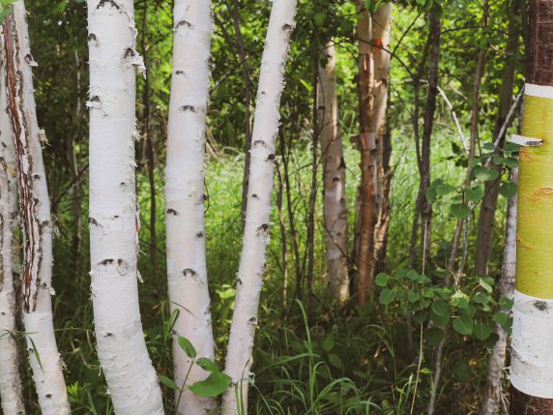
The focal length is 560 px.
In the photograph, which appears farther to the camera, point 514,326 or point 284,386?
point 284,386

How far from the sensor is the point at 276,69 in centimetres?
182

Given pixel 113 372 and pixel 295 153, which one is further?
pixel 295 153

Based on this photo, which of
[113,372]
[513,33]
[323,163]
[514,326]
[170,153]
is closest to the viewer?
[514,326]

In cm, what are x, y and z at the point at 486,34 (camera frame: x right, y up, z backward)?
(101, 83, -258)

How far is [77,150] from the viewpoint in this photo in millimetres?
4768

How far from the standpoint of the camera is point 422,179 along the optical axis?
2623 millimetres

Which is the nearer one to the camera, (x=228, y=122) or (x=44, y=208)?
(x=44, y=208)

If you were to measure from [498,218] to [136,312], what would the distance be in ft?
12.9

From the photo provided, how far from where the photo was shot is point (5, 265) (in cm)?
194

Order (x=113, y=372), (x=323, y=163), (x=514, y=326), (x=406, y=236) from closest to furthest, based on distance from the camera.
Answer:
(x=514, y=326) → (x=113, y=372) → (x=323, y=163) → (x=406, y=236)

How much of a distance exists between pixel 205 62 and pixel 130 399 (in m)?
1.09

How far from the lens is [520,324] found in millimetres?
1244

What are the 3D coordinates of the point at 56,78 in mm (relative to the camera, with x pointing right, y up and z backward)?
(-1550, 915, -3953)

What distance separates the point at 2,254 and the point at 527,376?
5.40 ft

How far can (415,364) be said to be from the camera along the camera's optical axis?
274 centimetres

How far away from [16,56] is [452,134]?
5.52 metres

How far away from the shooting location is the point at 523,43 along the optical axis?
248 cm

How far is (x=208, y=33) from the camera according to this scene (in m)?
1.92

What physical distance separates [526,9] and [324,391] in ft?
5.95

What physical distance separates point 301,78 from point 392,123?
3823 mm

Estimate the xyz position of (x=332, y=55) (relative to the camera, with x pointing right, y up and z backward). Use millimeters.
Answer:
(336, 913, -3280)

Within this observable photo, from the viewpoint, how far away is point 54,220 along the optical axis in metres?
3.19
